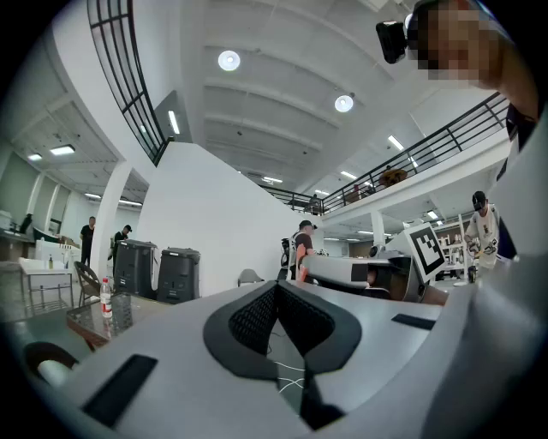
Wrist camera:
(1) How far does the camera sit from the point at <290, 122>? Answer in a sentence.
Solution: From the viewpoint of this photo, the point at <290, 122> is 4.692 meters away.
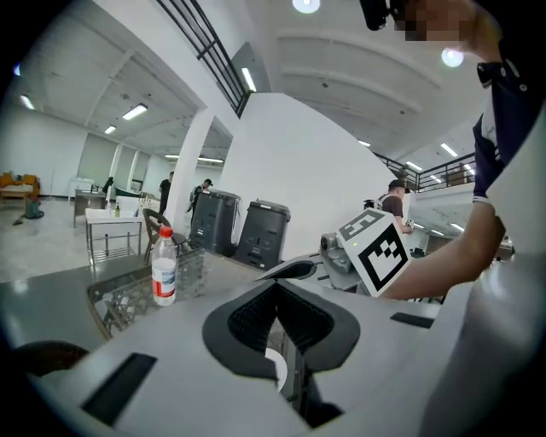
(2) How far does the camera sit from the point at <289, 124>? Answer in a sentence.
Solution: From the viewpoint of this photo, the point at <289, 124> is 2.240 meters away.
